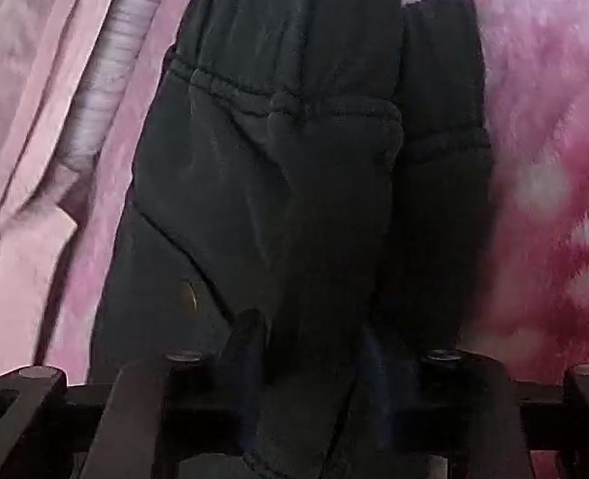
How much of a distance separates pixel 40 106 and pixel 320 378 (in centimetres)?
76.1

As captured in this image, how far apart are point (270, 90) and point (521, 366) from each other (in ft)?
0.302

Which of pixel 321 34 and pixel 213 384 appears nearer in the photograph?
pixel 213 384

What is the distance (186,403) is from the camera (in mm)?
92

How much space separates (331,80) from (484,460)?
106mm

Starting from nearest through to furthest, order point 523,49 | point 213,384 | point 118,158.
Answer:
point 213,384 < point 523,49 < point 118,158

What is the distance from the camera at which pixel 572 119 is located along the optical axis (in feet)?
0.491

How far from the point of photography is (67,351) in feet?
2.461

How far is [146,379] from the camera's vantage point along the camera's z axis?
9.1 cm

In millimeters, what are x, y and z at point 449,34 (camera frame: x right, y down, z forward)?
(40, -52, 164)

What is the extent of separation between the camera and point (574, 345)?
137 millimetres

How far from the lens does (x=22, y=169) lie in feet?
2.664

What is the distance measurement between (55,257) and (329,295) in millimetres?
729

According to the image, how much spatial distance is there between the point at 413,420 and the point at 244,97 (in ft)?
0.361

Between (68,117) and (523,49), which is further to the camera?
(68,117)

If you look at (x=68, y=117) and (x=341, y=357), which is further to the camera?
(x=68, y=117)

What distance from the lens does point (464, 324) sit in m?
0.166

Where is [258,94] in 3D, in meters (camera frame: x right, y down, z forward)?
(-0.010, -0.038, 0.172)

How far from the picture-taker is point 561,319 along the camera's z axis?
0.141 meters

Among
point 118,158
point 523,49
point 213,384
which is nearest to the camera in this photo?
point 213,384

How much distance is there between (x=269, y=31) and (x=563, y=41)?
0.077m

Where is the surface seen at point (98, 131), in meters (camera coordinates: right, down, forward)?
(-0.254, -0.136, 0.836)

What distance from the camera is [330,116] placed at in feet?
0.505
